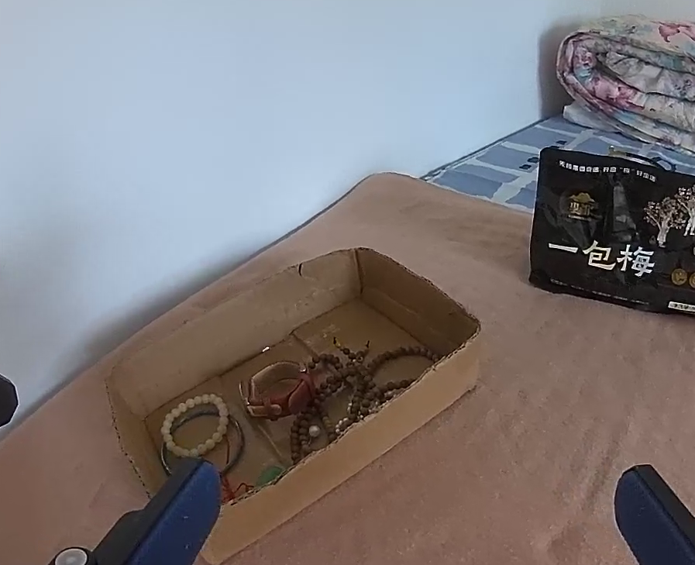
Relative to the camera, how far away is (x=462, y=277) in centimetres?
50.4

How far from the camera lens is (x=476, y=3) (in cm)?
76.4

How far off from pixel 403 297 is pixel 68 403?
34.7 centimetres

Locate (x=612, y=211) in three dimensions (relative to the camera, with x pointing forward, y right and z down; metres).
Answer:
(0.406, 0.252, -0.074)

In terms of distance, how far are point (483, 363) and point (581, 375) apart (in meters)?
0.086

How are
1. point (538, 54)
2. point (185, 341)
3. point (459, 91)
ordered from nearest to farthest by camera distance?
1. point (185, 341)
2. point (459, 91)
3. point (538, 54)

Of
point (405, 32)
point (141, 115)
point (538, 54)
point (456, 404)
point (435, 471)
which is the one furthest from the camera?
point (538, 54)

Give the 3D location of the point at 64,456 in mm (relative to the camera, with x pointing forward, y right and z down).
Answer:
(351, -259, 146)

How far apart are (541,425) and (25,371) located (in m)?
0.493

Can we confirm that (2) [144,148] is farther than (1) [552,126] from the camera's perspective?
No

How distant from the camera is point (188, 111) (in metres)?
0.473

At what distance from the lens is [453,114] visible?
2.724 feet

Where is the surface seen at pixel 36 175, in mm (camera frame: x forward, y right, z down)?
(373, -296, -105)

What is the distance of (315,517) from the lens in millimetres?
290

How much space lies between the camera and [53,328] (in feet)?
1.401

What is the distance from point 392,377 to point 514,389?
101 millimetres

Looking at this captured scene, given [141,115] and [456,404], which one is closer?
[456,404]

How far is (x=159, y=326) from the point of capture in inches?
18.94

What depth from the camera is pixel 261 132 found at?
1.814 feet

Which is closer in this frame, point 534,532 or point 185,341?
point 534,532

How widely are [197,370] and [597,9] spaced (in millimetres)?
1553

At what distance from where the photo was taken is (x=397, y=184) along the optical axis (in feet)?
2.252

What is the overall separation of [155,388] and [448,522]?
258 millimetres
